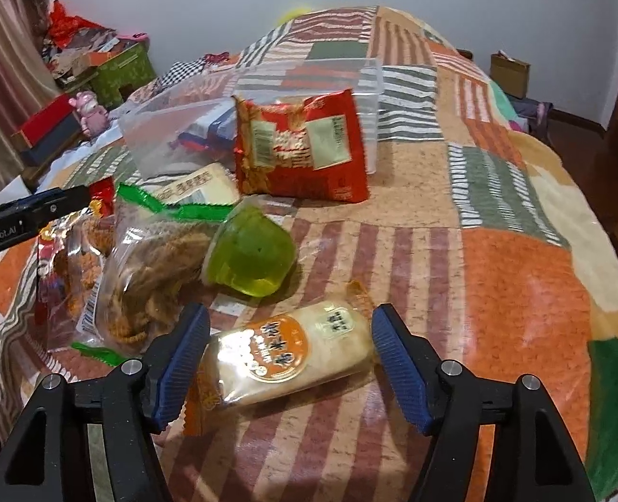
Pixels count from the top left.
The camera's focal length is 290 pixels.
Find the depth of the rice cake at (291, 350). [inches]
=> 4.5 inches
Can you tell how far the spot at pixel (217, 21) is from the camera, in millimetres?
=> 1238 millimetres
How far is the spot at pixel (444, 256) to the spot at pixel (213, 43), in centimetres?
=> 182.0 centimetres
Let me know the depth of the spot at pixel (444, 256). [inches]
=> 6.7 inches
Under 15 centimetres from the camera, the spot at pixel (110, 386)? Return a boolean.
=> True
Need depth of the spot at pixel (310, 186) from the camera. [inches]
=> 8.4 inches
